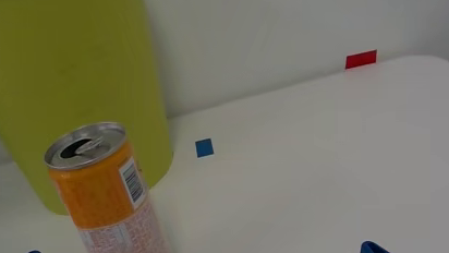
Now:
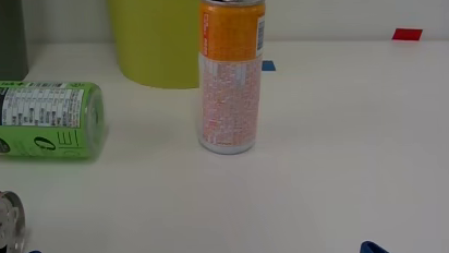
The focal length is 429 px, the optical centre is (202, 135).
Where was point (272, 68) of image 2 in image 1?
[210, 150]
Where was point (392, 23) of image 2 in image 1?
[340, 53]
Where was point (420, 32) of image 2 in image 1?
[374, 53]
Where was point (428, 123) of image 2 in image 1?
[394, 197]
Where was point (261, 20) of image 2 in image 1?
[124, 168]
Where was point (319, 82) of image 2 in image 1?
[263, 159]
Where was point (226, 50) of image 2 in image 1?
[91, 217]
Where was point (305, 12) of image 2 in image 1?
[239, 67]
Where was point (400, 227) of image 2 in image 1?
out of view
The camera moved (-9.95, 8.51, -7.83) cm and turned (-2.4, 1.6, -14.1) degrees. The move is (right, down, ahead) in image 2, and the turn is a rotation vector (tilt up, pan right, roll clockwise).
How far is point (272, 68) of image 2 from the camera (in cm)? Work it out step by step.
In image 1: (210, 150)
Lens distortion: small
Without the rotation = (210, 150) rotated by (2.4, -1.6, 14.1) degrees = (196, 132)
Shift in x = 196 - 272 = -76 px
Pixels from centre = 196 - 202 = -6 px
Depth = (focal length * move right - pixels from centre * move ahead) / shift = (429 * (-9.95) - (-6) * (-7.83)) / (-76) = (-4268.55 - 46.98) / (-76) = -4315.53 / (-76) = 56.8 cm
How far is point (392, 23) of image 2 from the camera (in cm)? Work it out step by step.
In image 1: (340, 53)
Lens distortion: small
Without the rotation = (340, 53) rotated by (2.4, -1.6, 14.1) degrees = (346, 70)
Shift in y = 70 - 23 = 47 px
Pixels from centre = 70 - 135 = -65 px
Depth = (focal length * move down - pixels from centre * move ahead) / shift = (429 * 8.51 - (-65) * (-7.83)) / 47 = (3650.79 - 508.95) / 47 = 3141.84 / 47 = 66.8 cm
